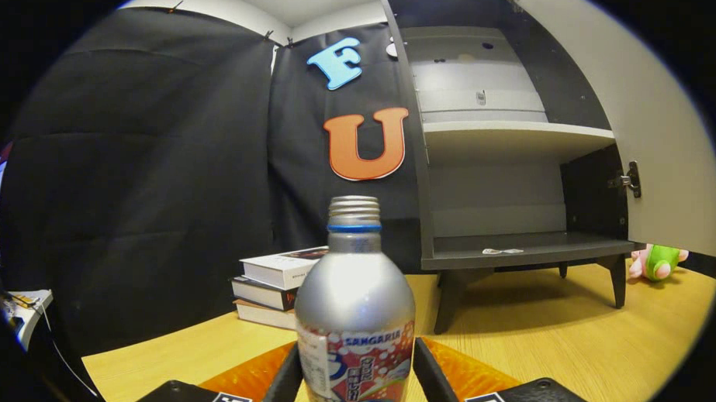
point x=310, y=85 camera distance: 38.4 in.
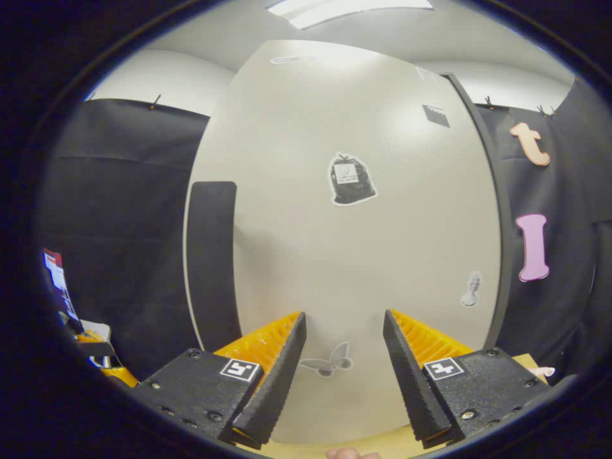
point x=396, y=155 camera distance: 7.1 in.
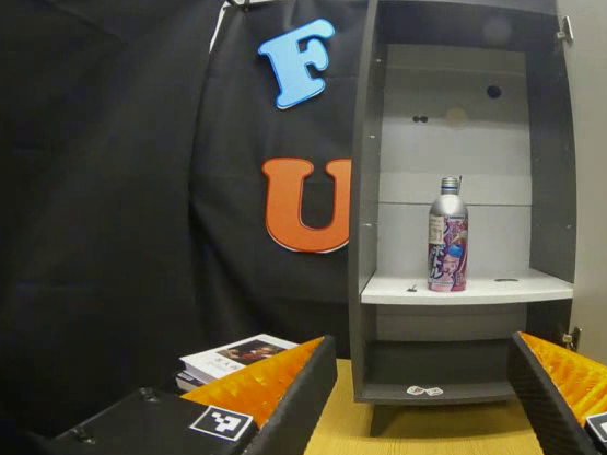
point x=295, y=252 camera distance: 39.0 in.
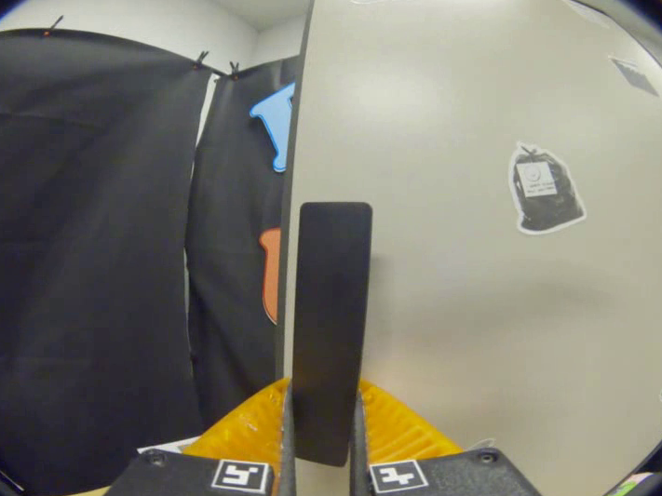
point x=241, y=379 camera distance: 32.1 in.
